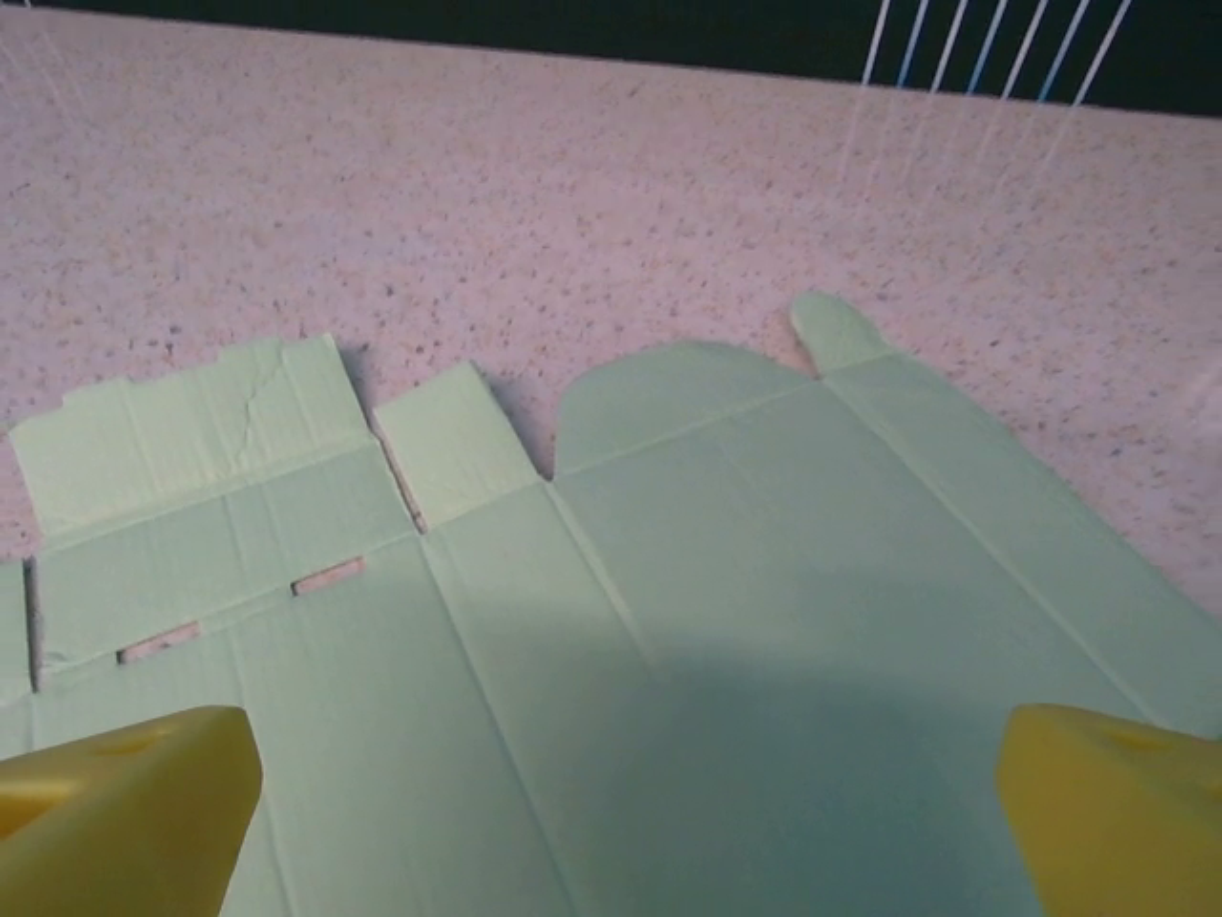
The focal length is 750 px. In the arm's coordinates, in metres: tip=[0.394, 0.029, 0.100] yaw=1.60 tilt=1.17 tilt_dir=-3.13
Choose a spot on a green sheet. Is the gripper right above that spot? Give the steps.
Green sheet: at (711, 673)
Where the gripper would land: (611, 894)
Gap right in the image ~ 0.025 m
Gap up in the image ~ 0.050 m
Image right, in the arm's axes = (cos(yaw), sin(yaw)) = (cos(1.60), sin(1.60)) = (-0.029, 1.000)
Image up, in the arm's axes = (-sin(yaw), cos(yaw)) = (-1.000, -0.029)
Move = gap right * image right + gap up * image up = 0.025 * (-0.029, 1.000) + 0.050 * (-1.000, -0.029) = (-0.051, 0.024) m
Target = tip + move = (0.394, 0.029) + (-0.051, 0.024) = (0.343, 0.053) m
Distance to move = sqrt((-0.051)**2 + 0.024**2) = 0.056 m
Lined up (within 0.02 m)? 0.056 >= 0.02, so no
